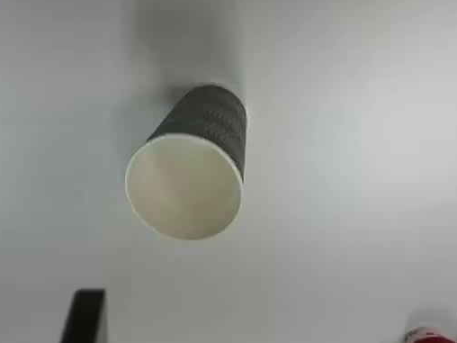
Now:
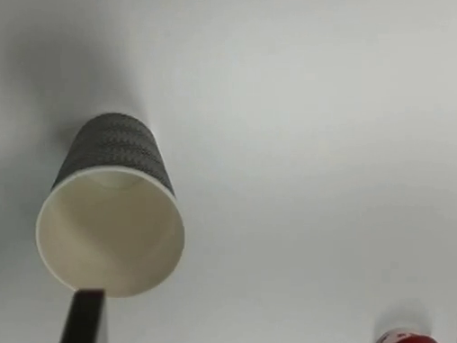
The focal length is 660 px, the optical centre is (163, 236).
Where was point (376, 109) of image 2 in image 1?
[449, 130]
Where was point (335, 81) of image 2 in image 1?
[415, 97]
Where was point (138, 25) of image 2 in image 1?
[252, 16]
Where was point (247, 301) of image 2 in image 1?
[298, 269]
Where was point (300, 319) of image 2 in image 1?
[341, 296]
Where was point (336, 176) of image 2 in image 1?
[399, 180]
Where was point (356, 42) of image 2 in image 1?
[442, 68]
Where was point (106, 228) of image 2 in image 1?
[186, 180]
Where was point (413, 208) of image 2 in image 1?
out of view
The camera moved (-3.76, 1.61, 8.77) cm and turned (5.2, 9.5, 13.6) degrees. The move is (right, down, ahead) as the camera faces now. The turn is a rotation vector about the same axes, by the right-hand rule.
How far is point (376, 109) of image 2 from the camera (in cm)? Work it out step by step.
Same point in image 1: (449, 130)
Lens distortion: small
Without the rotation = (449, 130) rotated by (-5.2, -9.5, -13.6) degrees = (301, 147)
Parallax in x = 301 - 376 = -75 px
Pixels from centre = 301 - 163 = 138 px
Depth = (focal length * move right - pixels from centre * move ahead) / parallax = (660 * (-3.76) - 138 * 8.77) / (-75) = (-2481.6 - 1210.26) / (-75) = -3691.86 / (-75) = 49.2 cm
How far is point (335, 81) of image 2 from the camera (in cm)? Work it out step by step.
Same point in image 1: (415, 97)
Lens distortion: small
Without the rotation = (415, 97) rotated by (-5.2, -9.5, -13.6) degrees = (264, 123)
Parallax in x = 264 - 335 = -71 px
Pixels from centre = 264 - 163 = 101 px
Depth = (focal length * move right - pixels from centre * move ahead) / parallax = (660 * (-3.76) - 101 * 8.77) / (-71) = (-2481.6 - 885.77) / (-71) = -3367.37 / (-71) = 47.4 cm
